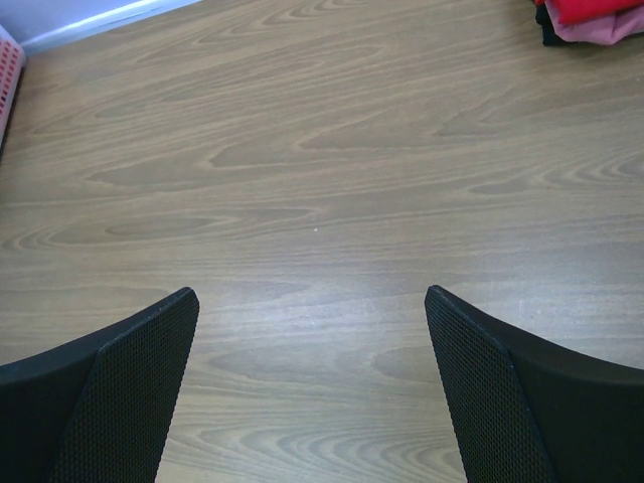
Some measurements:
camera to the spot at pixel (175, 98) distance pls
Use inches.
19.0 in
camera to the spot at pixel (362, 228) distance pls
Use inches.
14.1 in
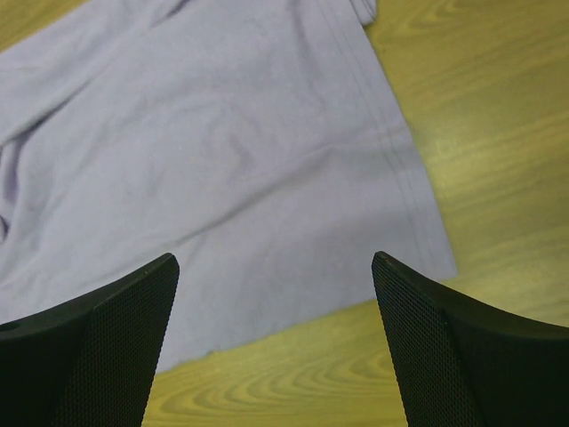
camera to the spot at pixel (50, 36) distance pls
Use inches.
12.7 in
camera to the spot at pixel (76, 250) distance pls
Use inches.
12.7 in
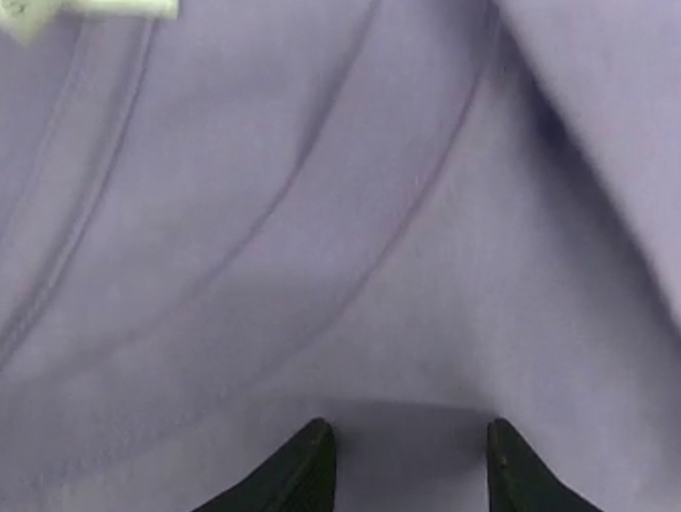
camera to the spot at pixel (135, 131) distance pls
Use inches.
5.6 in
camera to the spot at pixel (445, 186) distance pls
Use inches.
5.5 in
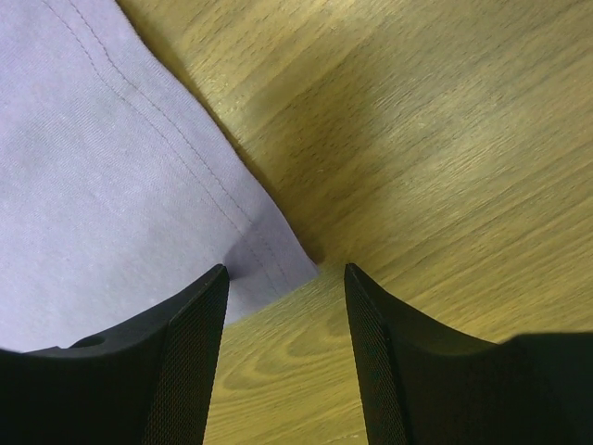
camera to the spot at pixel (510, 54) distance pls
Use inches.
4.5 in
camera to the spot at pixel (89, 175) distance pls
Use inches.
5.6 in
